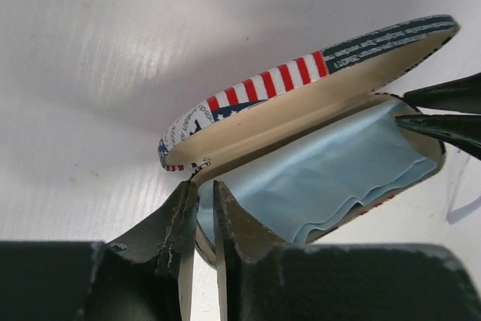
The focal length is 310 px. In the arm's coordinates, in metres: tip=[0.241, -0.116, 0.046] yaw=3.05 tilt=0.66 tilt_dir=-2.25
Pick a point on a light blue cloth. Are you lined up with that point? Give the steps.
Light blue cloth: pixel (298, 187)
Where the gripper would land, going straight down: (192, 174)
Error right in the image ≈ 0.053 m
Error up in the image ≈ -0.006 m
Image right, in the arm's axes = (cos(yaw), sin(yaw)) = (cos(3.05), sin(3.05)) = (-0.996, 0.091)
Image up, in the arm's axes = (-sin(yaw), cos(yaw)) = (-0.091, -0.996)
Move = error right · image right + error up · image up = 0.053 · (-0.996, 0.091) + (-0.006) · (-0.091, -0.996) = (-0.052, 0.011) m
New position = tip + move = (0.241, -0.116) + (-0.052, 0.011) = (0.189, -0.105) m
Distance to move = √((-0.052)² + 0.011²) = 0.053 m
Lined up (within 0.02 m)? 0.053 ≥ 0.02, so no
